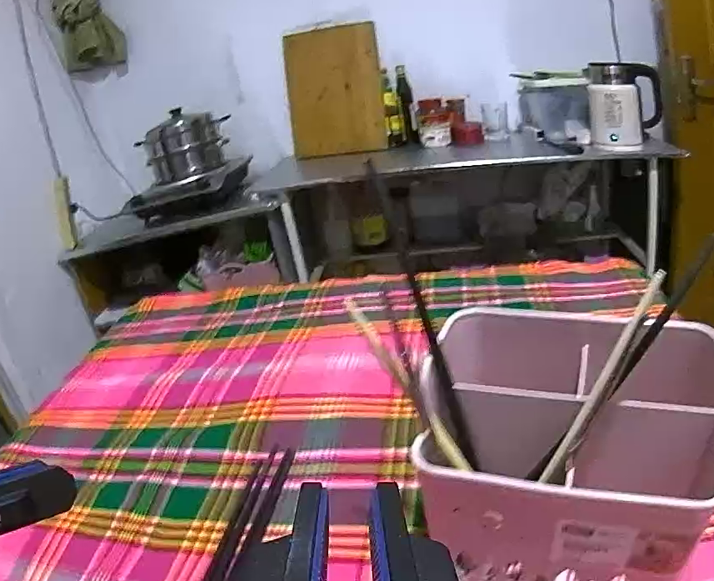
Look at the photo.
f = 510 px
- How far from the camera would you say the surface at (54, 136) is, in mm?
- Somewhere near 1384 mm.
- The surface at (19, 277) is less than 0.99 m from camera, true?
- No.
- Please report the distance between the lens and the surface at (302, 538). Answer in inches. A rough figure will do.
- It's about 4 in away.
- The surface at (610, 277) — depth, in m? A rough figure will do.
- Approximately 0.59 m.
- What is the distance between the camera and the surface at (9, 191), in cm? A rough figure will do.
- It's about 121 cm away.
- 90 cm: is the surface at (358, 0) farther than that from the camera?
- Yes.
